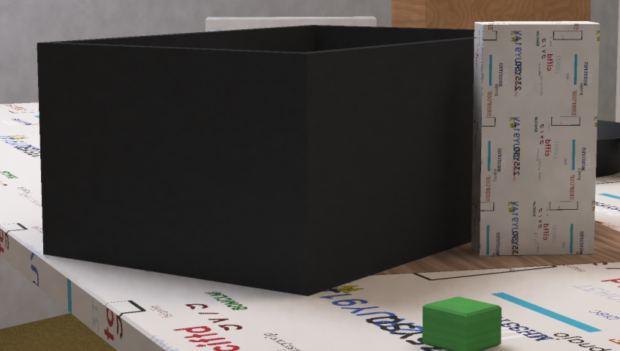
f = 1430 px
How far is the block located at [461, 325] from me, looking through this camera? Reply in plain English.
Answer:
The depth of the block located at [461, 325] is 33.7 inches.
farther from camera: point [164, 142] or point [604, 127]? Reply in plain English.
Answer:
Of point [164, 142] and point [604, 127], the more remote from the camera is point [604, 127].
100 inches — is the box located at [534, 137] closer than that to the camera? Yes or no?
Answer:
Yes.
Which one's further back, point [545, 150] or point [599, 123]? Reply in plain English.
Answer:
Measured from the camera, the farther of point [545, 150] and point [599, 123] is point [599, 123].
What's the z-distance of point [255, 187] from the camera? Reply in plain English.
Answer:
Point [255, 187] lies at roughly 40.3 inches from the camera.
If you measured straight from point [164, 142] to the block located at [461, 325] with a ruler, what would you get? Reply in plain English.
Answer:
Straight-line distance, point [164, 142] to the block located at [461, 325]: 12.3 inches.
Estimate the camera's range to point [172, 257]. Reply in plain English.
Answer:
The camera sees point [172, 257] at a depth of 42.4 inches.
